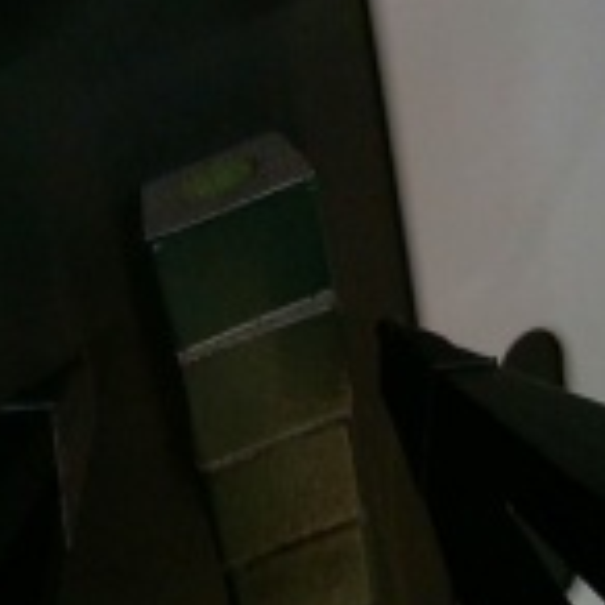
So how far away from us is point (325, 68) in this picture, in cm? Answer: It's 16.5 cm away.
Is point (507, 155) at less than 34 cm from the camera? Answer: Yes.
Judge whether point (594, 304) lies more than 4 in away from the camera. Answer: Yes.
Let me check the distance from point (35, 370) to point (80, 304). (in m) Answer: Straight line: 0.019 m.
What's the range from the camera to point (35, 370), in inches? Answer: That's 6.7 in.
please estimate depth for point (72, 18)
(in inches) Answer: Somewhere near 5.9 in.
